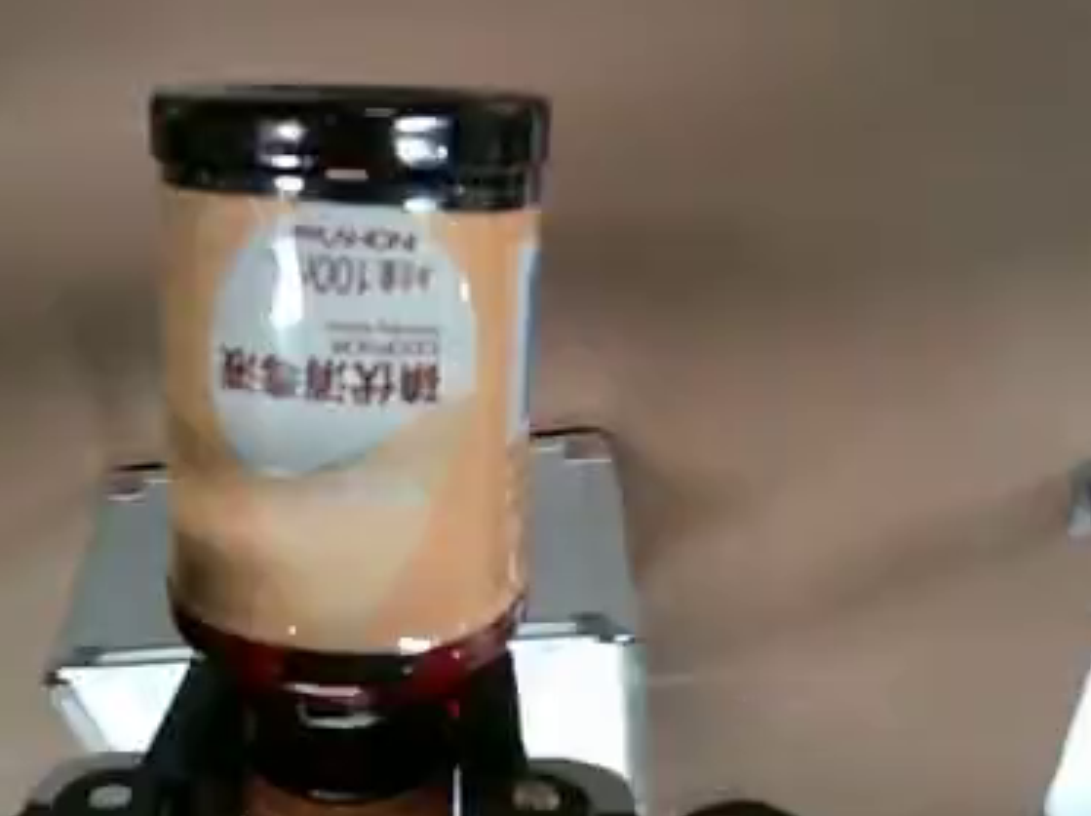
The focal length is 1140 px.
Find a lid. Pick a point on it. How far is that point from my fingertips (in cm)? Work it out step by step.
Where the fingertips would meet: pixel (357, 703), depth: about 15.6 cm
Lid: pixel (375, 130), depth: about 10.5 cm
Ahead = object depth - fingertip depth = 10.5 - 15.6 = -5.1 cm
Right of the fingertips: about 0.4 cm
Down from the fingertips: about -7.0 cm
Distance = sqrt(ahead^2 + right^2 + down^2) = sqrt((-5.1)^2 + 0.4^2 + (-7.0)^2) = 8.7 cm
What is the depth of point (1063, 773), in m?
0.747
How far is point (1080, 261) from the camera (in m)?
0.473
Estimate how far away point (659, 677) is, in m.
0.678
